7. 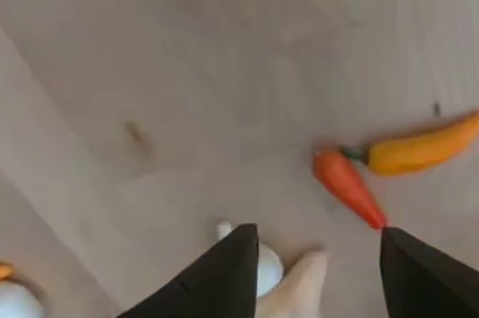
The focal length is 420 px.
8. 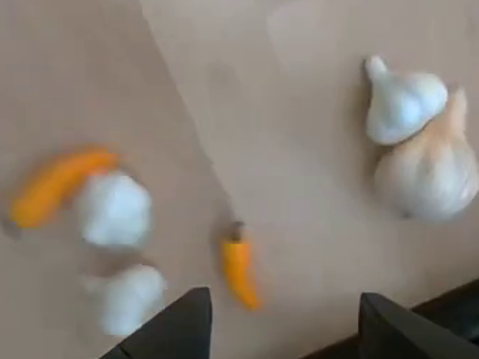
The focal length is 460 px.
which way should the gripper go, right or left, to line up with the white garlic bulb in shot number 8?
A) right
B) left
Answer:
A) right
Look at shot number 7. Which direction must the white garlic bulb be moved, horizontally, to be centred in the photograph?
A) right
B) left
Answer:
A) right
